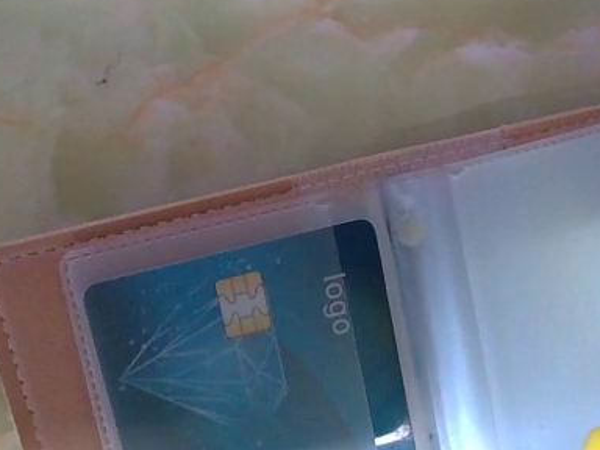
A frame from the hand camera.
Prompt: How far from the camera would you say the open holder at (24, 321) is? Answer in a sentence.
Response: The open holder at (24, 321) is at a depth of 4.3 inches.

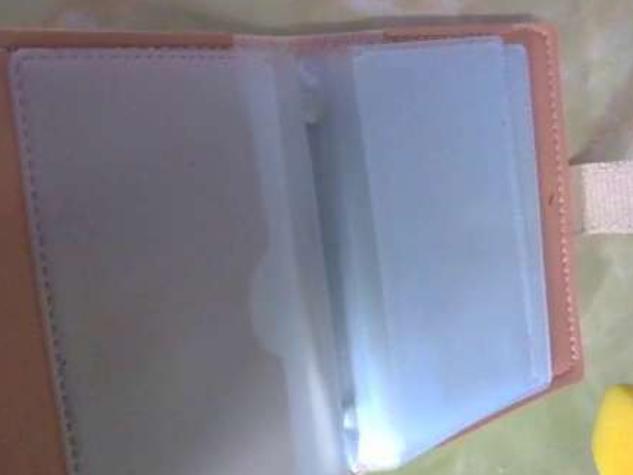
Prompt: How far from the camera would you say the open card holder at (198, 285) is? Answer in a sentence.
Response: The open card holder at (198, 285) is at a depth of 4.2 inches.

